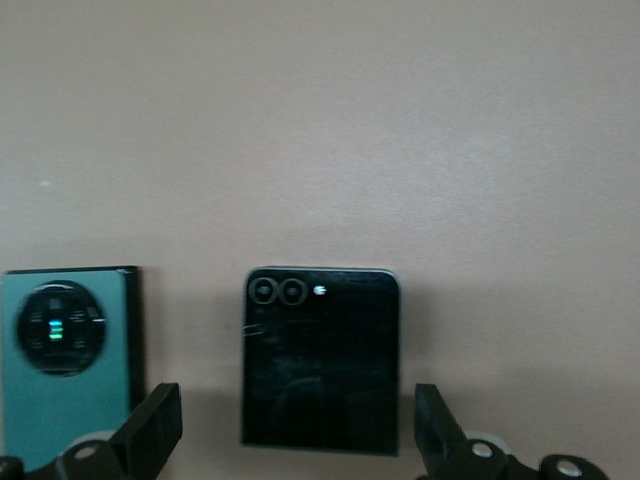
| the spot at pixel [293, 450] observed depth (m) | 0.179 |
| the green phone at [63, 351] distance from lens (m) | 0.194 |
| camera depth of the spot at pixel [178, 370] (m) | 0.200 |
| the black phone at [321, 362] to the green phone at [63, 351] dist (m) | 0.128 |
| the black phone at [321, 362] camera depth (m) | 0.177 |
